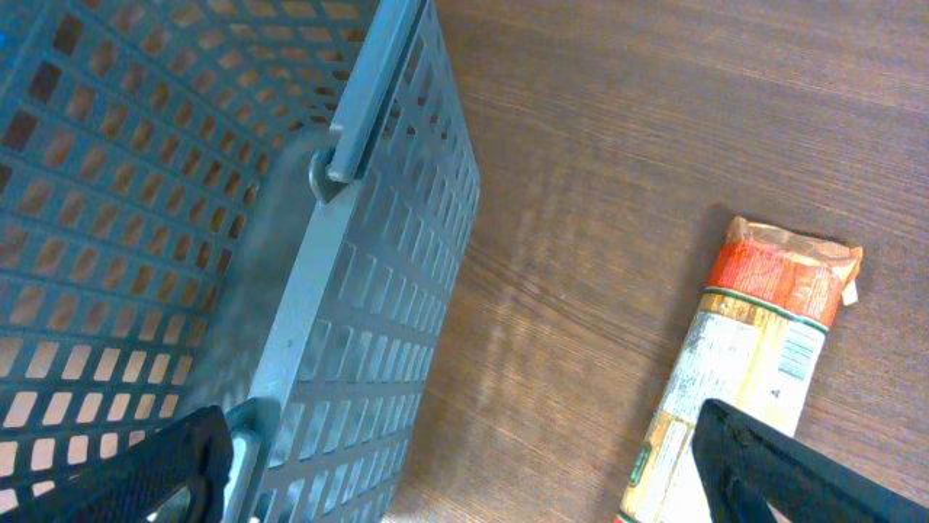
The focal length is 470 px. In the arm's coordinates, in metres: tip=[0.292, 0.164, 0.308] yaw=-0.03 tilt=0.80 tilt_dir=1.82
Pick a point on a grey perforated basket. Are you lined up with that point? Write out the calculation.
Grey perforated basket: pixel (205, 289)
Where the gripper would land if it went straight down: (571, 415)
Offset right in the picture ~ -0.333 m
Offset up in the picture ~ 0.112 m
Picture right, in the arm's axes = (cos(yaw), sin(yaw)) = (cos(-0.03), sin(-0.03)) = (1.000, -0.030)
Picture up, in the arm's axes = (-sin(yaw), cos(yaw)) = (0.030, 1.000)
Move = offset right * picture right + offset up * picture up = -0.333 * (1.000, -0.030) + 0.112 * (0.030, 1.000) = (-0.330, 0.122) m
Target = tip + move = (0.292, 0.164) + (-0.330, 0.122) = (-0.038, 0.286) m
Distance to move = sqrt((-0.330)**2 + 0.122**2) = 0.352 m
Lined up (within 0.02 m)? 0.352 >= 0.02, so no
